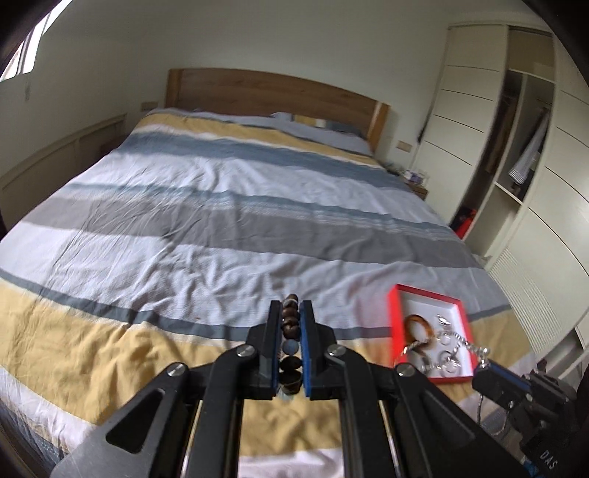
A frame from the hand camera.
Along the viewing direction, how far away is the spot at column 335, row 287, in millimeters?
The depth is 443 millimeters.

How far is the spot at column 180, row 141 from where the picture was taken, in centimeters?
Approximately 101.6 centimeters.

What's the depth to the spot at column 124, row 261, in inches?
13.8 inches.

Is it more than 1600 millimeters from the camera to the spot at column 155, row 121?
no

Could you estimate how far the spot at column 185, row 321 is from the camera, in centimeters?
30.9 centimeters, roughly.

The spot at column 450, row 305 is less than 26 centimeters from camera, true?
no

